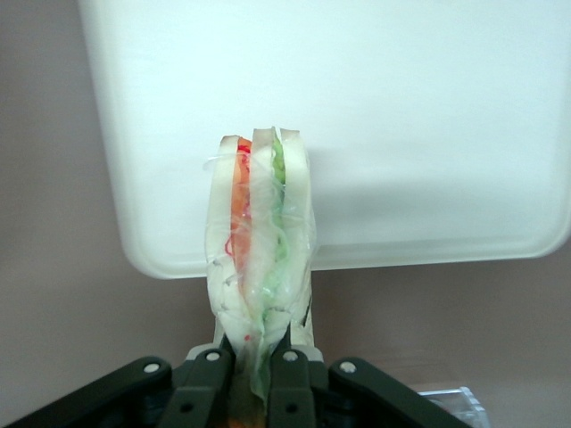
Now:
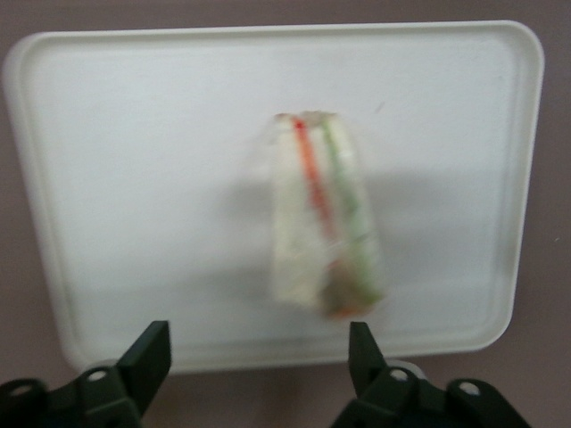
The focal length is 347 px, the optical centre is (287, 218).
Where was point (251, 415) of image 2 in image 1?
hidden
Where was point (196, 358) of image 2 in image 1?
hidden
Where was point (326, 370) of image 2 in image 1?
[378, 280]
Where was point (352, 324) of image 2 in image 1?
on the gripper
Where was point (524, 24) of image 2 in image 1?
out of view
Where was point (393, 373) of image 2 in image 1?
on the gripper
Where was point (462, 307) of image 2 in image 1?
[517, 213]
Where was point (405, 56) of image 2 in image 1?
out of view
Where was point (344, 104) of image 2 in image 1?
out of view
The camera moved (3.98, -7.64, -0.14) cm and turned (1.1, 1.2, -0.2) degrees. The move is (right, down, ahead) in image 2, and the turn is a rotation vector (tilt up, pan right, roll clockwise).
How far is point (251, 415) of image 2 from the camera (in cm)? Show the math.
Same point in image 1: hidden, so can't triangulate
Depth by eye ≈ 32.2 cm
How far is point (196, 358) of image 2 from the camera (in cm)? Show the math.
Same point in image 1: hidden, so can't triangulate
Depth by eye ≈ 30.3 cm
